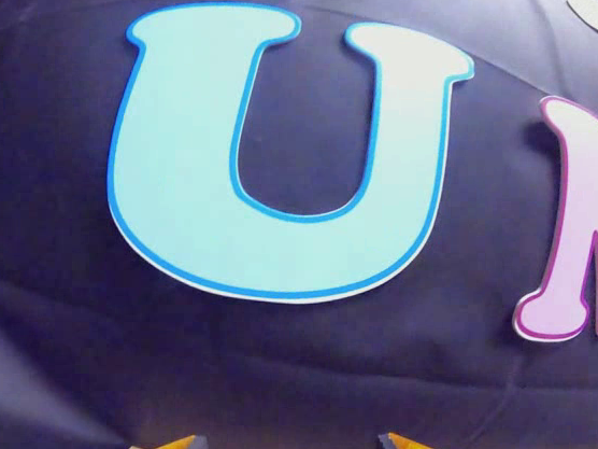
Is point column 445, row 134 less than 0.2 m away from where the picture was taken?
No.
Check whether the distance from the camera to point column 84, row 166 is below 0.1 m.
No.
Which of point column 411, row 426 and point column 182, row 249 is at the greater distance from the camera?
Point column 411, row 426.
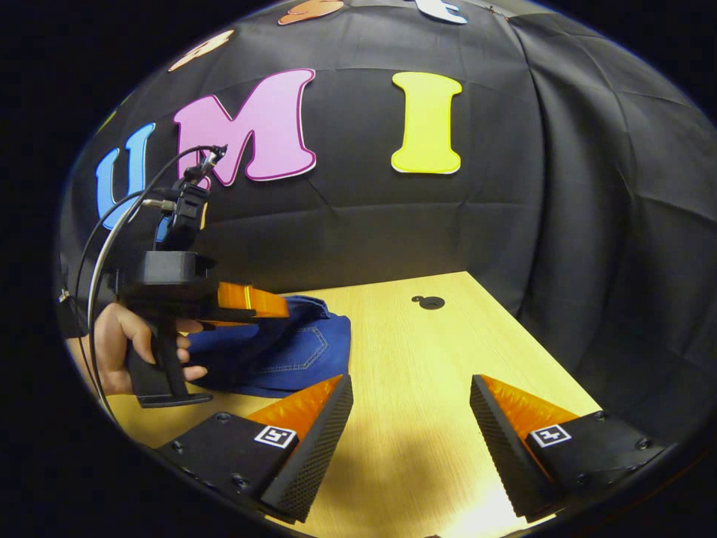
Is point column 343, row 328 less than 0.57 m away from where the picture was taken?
Yes.
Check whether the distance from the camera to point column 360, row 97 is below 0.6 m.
Yes.
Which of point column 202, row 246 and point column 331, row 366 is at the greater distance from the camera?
Point column 202, row 246.
